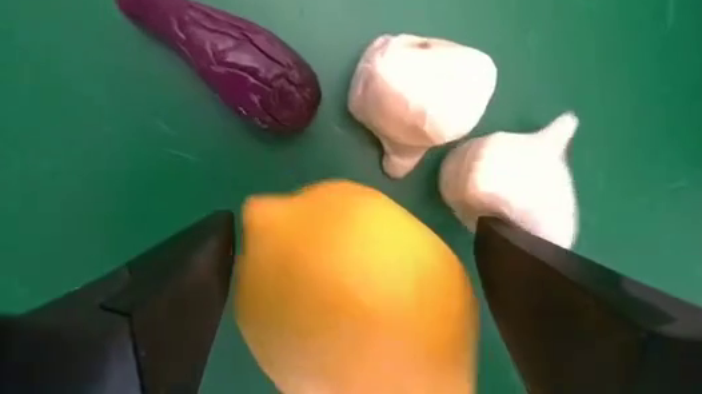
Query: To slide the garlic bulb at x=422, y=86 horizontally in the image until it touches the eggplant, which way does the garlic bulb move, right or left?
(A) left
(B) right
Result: (A) left
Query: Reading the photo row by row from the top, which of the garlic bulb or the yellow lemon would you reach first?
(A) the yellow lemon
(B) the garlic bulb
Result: (B) the garlic bulb
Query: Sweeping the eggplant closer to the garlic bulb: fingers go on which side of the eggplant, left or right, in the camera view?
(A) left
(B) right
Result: (A) left
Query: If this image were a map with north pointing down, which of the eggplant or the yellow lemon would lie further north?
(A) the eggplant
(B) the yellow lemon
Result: (B) the yellow lemon
